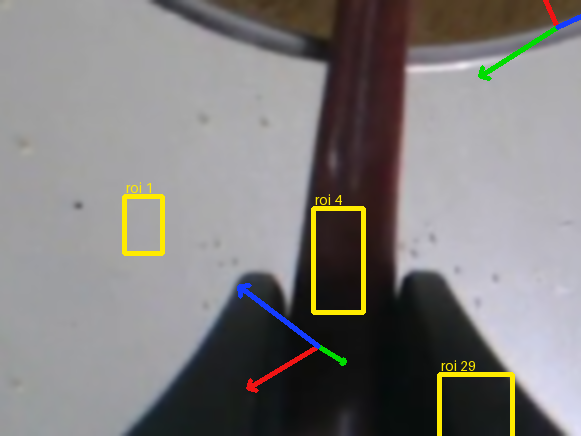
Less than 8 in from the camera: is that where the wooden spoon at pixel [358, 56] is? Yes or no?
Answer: yes
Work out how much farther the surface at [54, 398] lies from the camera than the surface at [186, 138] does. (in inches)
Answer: Roughly 1.5 in farther from the camera.
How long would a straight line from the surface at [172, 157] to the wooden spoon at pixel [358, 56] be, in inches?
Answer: About 3.8 in, straight-line.
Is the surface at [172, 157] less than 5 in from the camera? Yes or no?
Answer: no
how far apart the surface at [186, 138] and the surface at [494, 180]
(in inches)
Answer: Estimated: 3.2 in.
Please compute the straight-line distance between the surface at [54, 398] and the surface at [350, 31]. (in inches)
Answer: approx 6.0 in
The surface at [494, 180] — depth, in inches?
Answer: I'd estimate 9.0 in.
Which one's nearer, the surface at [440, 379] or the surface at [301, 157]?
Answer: Should be the surface at [440, 379].
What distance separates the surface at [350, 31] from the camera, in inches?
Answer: The depth is 4.1 in.
